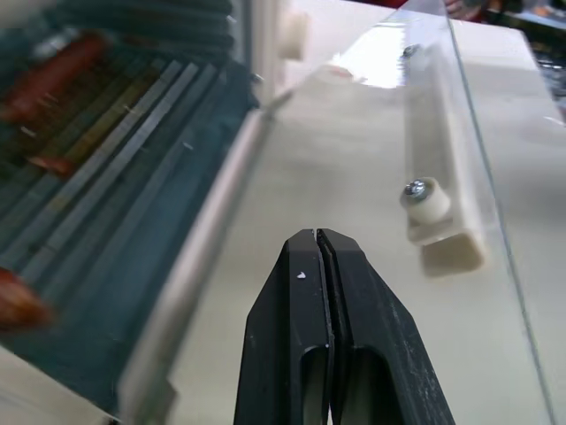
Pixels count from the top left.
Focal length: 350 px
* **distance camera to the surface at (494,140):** 33.6 cm
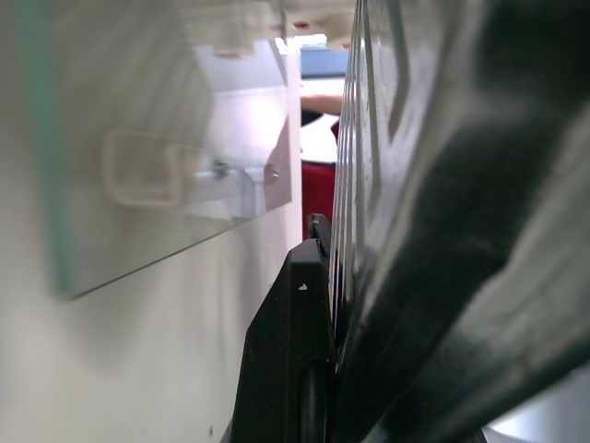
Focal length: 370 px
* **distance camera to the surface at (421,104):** 5.6 cm
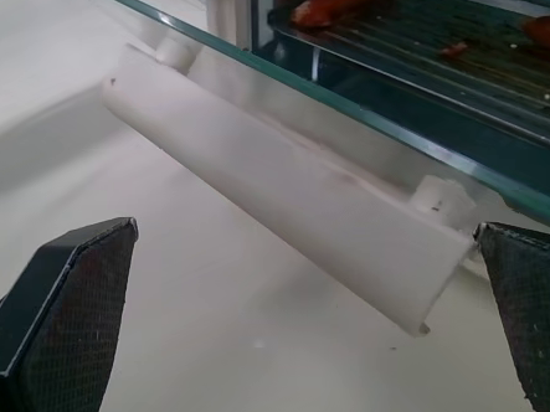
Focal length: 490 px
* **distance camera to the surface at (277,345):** 22.5 cm
